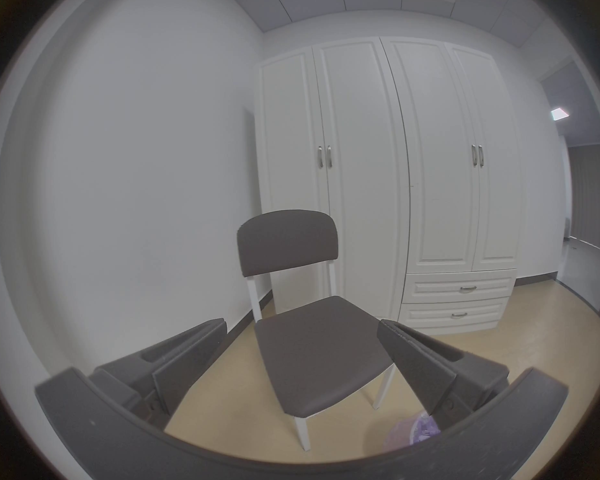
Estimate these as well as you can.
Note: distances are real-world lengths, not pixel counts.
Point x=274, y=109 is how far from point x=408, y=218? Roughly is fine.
approximately 92 cm
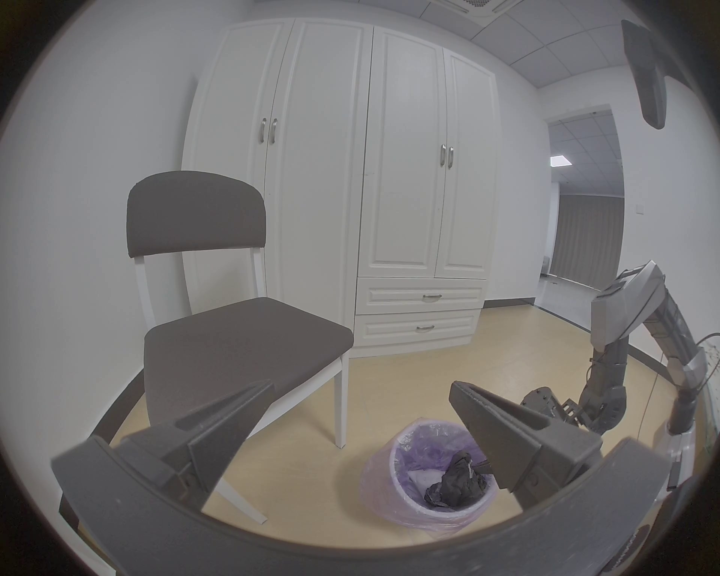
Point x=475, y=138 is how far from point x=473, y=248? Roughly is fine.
approximately 60 cm
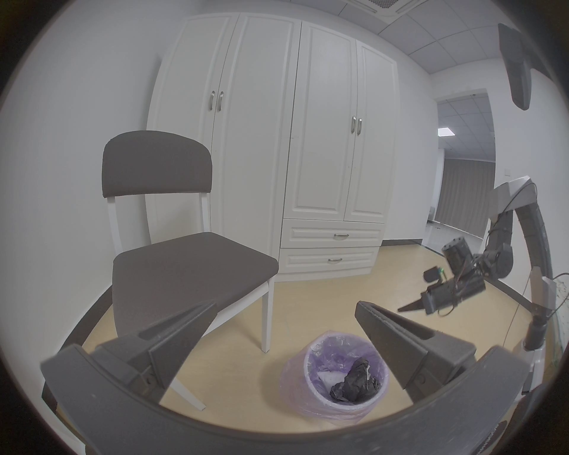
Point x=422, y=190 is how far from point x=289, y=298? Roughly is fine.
approximately 234 cm
